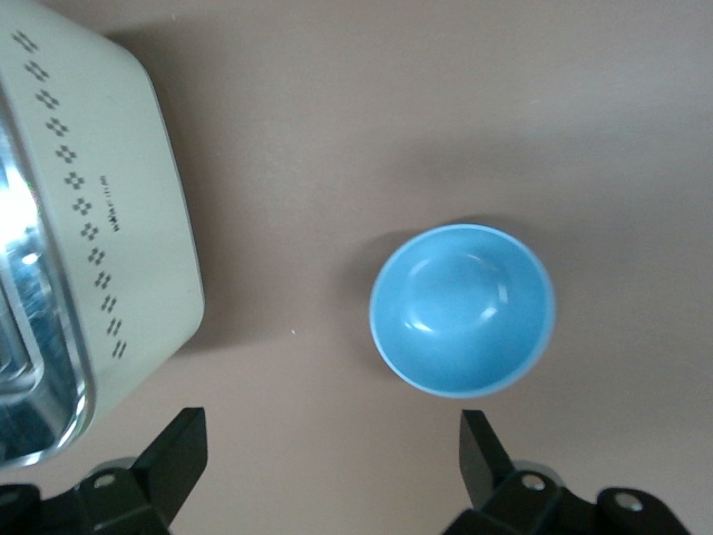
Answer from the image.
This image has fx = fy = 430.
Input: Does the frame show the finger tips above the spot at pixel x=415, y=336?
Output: no
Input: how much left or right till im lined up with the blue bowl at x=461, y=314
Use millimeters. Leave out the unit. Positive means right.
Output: 95
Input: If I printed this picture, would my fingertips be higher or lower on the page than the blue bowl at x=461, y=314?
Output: lower
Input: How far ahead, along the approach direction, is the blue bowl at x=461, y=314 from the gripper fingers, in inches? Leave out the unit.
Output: 7.8
